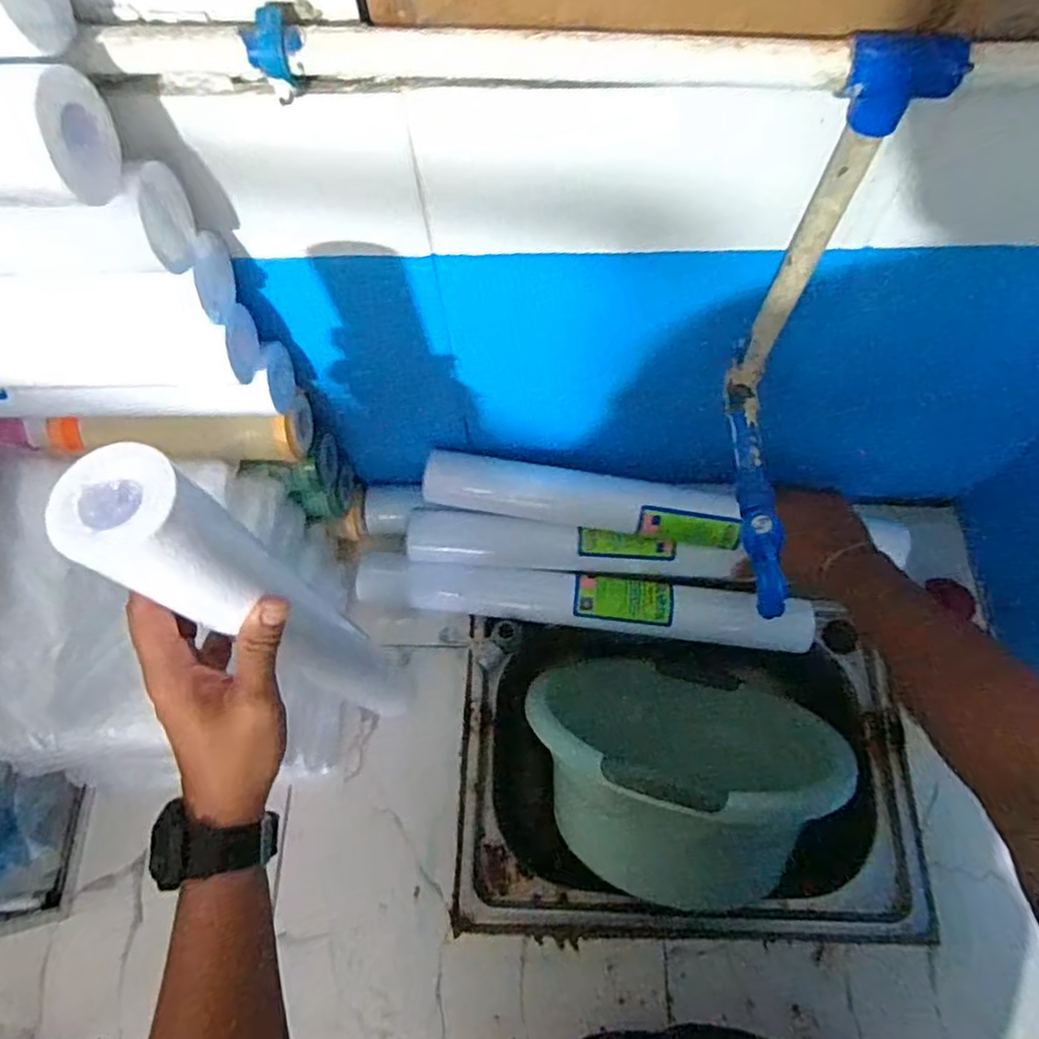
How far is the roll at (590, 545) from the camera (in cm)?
74.9
